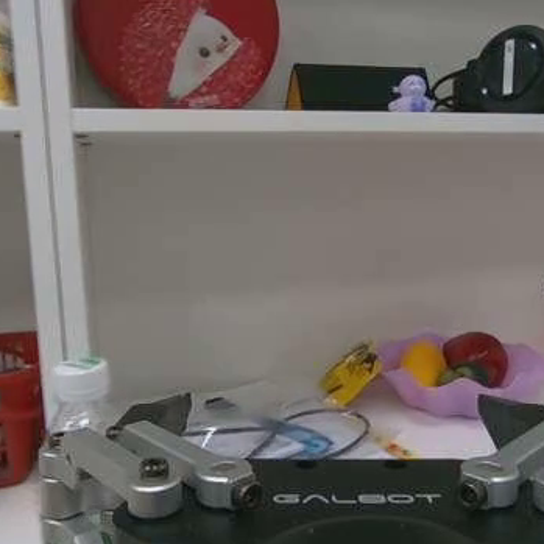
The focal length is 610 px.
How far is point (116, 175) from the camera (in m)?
0.717
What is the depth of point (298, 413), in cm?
66.2
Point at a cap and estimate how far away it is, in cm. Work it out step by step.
Pixel: (80, 379)
Opposite edges: (55, 382), (107, 377)
Apparent size = √((107 − 55)² + (382 − 377)²) = 52 px
True size ≈ 2.9 cm
Distance from the camera = focal length × true size ÷ apparent size = 610 × 2.9 ÷ 52 = 34.0 cm
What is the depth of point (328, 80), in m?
0.685
